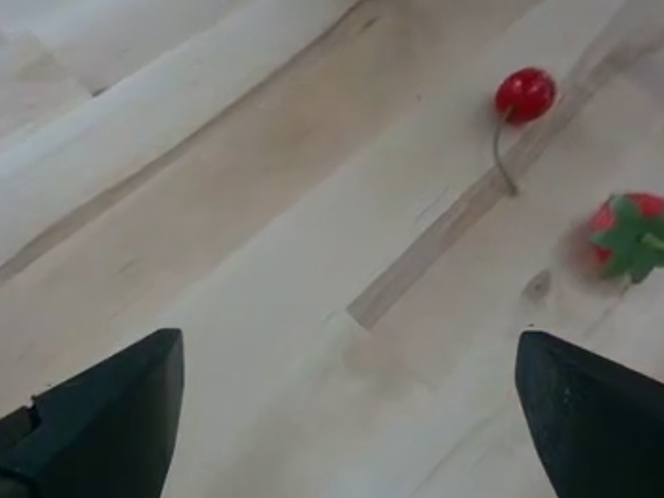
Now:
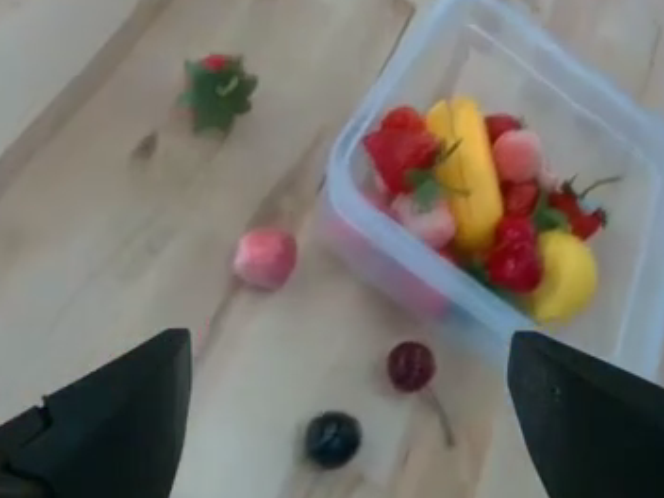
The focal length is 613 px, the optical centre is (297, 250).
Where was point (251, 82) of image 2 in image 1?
out of view
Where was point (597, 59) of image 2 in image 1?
out of view
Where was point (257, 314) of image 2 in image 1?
out of view
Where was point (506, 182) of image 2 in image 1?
out of view
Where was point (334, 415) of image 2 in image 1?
out of view
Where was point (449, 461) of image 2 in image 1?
out of view
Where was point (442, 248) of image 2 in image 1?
out of view
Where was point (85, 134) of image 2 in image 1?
[476, 258]
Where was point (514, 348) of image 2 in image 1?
on the gripper
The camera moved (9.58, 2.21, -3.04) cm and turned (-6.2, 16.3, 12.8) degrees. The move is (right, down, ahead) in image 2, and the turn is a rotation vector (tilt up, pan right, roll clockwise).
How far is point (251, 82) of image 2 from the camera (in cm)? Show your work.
Match in image 1: out of view, so can't triangulate
Depth by eye ≈ 30.0 cm
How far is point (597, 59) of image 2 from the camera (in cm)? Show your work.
Match in image 1: out of view, so can't triangulate
Depth by eye ≈ 44.7 cm
